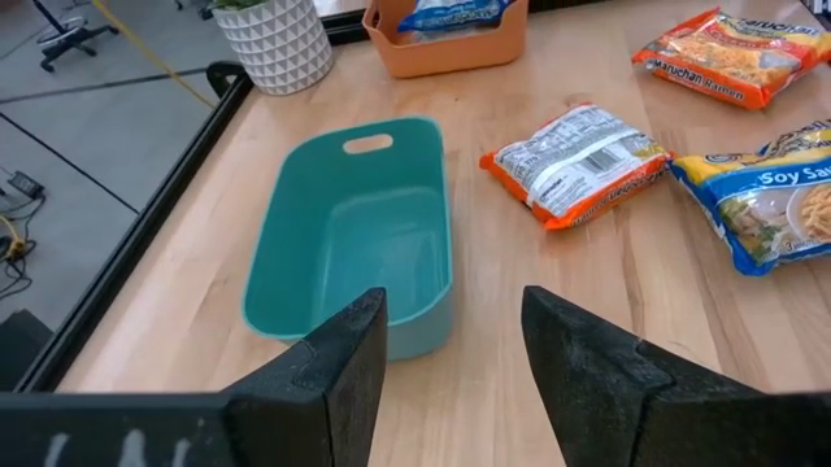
How far forward is the teal bin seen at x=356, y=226, measured from the fingertips along where the gripper points in centimetres? -> 29.8 cm.
The orange packet seen at x=734, y=57: left or right of the hand? -> Right.
side-to-side offset of the teal bin from fingertips
(in centimetres) -> Left 7.3 cm.
Give the up/down error between the gripper's forward axis and the orange packet seen at x=734, y=57, measured in the wrist camera view. (in centimetres) -> Up 8.1 cm.
How far forward is the orange packet seen at x=734, y=57, measured from the fingertips along where the gripper points in centimetres? -> 32.9 cm.
